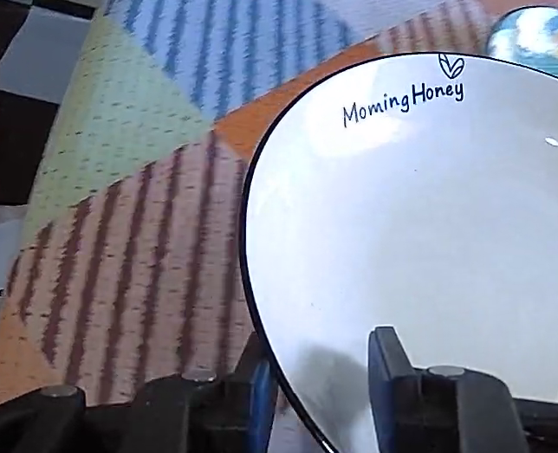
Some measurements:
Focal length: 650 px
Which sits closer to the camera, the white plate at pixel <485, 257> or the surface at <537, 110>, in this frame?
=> The white plate at pixel <485, 257>.
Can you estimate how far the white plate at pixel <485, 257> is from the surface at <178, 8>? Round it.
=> 23 centimetres.
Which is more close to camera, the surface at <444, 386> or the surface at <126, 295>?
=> The surface at <444, 386>.
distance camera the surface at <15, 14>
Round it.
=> 138 centimetres.
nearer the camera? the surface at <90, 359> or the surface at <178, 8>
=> The surface at <90, 359>.
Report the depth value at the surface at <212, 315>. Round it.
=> 25 centimetres.
